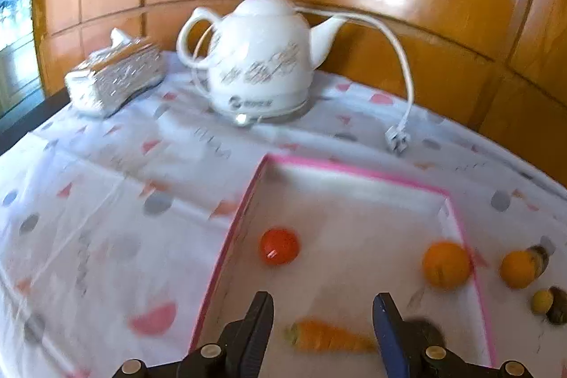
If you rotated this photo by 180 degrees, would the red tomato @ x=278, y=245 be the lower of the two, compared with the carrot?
yes
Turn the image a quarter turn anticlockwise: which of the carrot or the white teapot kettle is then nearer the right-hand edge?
the carrot
